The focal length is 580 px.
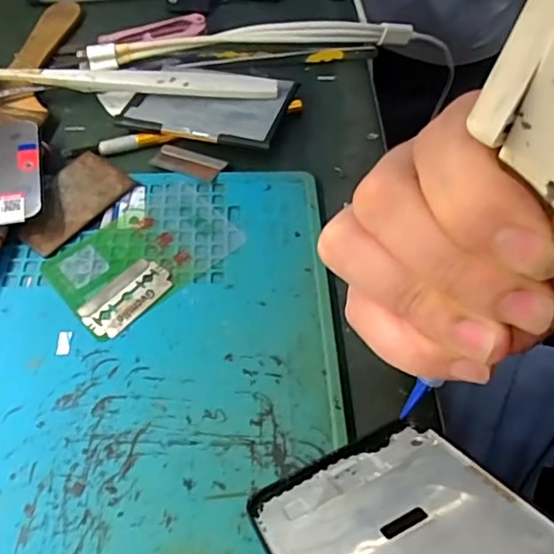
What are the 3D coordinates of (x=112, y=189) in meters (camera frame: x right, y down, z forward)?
(-0.084, -0.045, 0.293)

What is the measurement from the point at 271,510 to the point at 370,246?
10.4cm

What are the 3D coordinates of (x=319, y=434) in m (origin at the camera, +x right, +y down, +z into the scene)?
(0.016, 0.062, 0.231)

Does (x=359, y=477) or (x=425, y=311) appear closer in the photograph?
(x=425, y=311)

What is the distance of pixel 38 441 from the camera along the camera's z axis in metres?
0.224

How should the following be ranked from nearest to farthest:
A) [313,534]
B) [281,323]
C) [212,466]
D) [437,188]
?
1. [437,188]
2. [313,534]
3. [212,466]
4. [281,323]

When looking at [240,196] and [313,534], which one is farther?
[240,196]

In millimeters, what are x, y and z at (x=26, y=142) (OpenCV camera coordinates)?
(-129, -69, 293)

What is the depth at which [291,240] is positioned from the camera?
0.935ft

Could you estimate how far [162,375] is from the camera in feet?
0.796

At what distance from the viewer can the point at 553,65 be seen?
0.381 feet

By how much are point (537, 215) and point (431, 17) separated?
64.1 cm

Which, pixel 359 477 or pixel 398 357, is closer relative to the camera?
pixel 398 357

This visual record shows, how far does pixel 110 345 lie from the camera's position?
24.8 centimetres

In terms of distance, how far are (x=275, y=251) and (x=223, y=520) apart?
4.84 inches

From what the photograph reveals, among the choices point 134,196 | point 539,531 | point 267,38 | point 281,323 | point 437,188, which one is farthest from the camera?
point 267,38

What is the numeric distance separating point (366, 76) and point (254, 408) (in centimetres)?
22.8

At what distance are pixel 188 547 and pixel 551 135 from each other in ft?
0.570

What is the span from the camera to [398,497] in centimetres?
19.5

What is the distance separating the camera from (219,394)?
9.40 inches

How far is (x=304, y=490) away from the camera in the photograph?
21.1 centimetres

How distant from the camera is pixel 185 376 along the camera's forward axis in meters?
0.243

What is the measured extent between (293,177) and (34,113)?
0.150m
